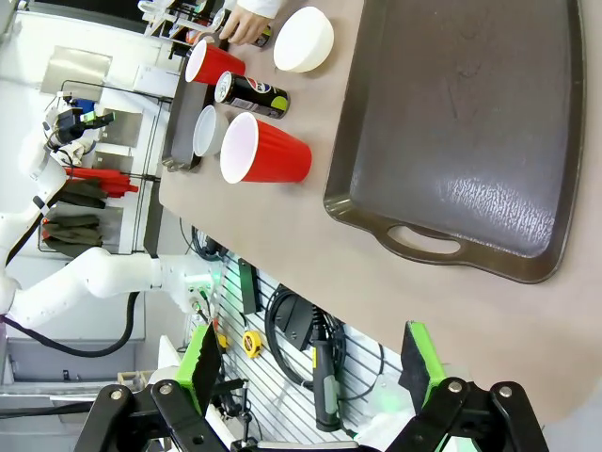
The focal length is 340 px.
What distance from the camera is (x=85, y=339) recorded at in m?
3.876

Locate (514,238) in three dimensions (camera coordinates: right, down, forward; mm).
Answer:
(193, 5, 267)

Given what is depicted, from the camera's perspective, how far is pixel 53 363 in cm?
359.7

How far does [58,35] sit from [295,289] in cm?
439.6

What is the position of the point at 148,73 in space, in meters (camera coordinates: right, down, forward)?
(-1.833, -1.903, 3.478)

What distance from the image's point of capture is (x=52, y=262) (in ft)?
11.197

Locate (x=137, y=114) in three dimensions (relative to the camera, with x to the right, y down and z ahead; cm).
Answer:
(-200.1, -145.3, 365.9)

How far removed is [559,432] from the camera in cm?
21.7

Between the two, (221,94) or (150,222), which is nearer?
(221,94)

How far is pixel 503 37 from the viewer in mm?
267

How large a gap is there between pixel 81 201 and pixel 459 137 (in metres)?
4.167

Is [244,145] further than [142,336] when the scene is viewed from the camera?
No

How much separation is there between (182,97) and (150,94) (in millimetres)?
3245

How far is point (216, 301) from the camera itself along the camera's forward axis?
39.37 inches

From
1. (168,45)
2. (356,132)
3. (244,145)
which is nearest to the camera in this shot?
(356,132)

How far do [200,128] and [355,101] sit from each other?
1.434 ft

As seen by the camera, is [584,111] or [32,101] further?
[32,101]

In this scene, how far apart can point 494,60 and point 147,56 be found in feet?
14.385

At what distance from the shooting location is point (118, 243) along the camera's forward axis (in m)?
3.938

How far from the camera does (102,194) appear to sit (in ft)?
11.658

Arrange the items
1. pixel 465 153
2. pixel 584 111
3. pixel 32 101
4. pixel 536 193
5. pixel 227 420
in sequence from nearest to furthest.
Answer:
pixel 584 111
pixel 536 193
pixel 465 153
pixel 227 420
pixel 32 101

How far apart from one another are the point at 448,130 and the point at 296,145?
22.4 cm

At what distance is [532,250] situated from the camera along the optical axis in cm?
25.3
